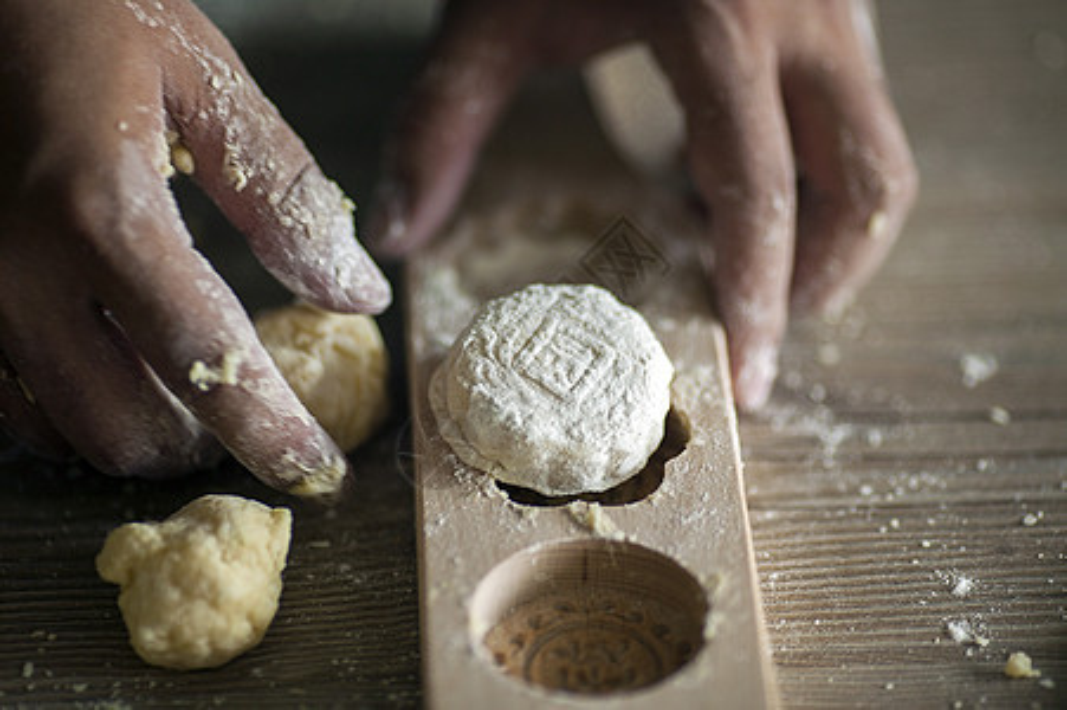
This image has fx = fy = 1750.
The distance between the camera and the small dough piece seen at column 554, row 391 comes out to 36.7 cm.
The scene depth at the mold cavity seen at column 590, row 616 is 35.9 cm.
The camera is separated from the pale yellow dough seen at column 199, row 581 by 34.9 cm.
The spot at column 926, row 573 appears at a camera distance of 37.9 cm.
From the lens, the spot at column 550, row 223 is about 46.0 cm away.
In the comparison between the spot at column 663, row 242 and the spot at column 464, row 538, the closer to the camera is the spot at column 464, row 538.
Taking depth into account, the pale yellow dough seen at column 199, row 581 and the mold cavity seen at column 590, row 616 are 7.9 cm apart.
